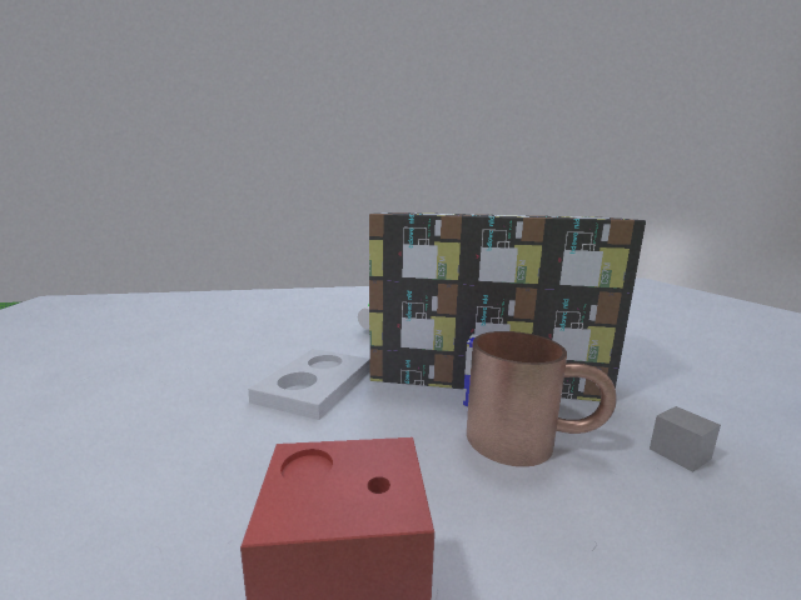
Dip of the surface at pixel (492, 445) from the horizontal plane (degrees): 90
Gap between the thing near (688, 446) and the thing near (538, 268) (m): 0.055
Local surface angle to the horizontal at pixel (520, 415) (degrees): 90
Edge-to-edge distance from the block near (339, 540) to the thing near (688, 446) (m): 0.206
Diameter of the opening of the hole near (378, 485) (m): 0.009
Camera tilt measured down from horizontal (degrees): 15
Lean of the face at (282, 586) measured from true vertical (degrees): 0
